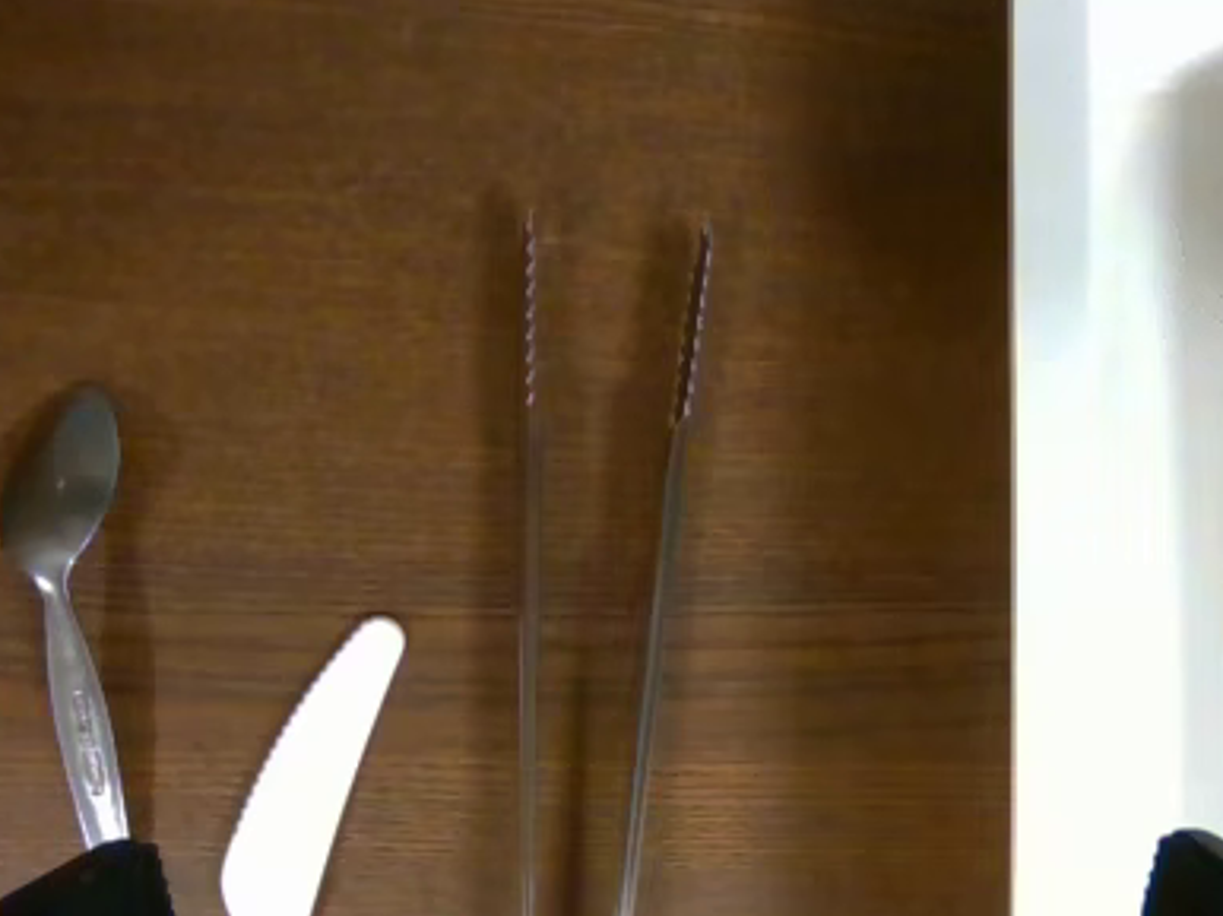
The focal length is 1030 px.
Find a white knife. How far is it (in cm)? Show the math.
Pixel: (286, 832)
Edges: (232, 838), (326, 867)
Span in pixels = sqrt((326 - 232)**2 + (867 - 838)**2) = 98 px
True span ~ 2.2 cm
Distance = focal length * true span / span in pixels = 1030 * 2.2 / 98 = 23.1 cm
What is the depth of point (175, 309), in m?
0.238
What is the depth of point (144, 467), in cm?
23.7
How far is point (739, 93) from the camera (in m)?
0.250
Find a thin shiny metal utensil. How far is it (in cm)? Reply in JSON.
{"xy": [701, 277], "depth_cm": 24.8}
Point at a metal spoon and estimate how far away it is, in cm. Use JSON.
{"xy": [52, 499], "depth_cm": 23.3}
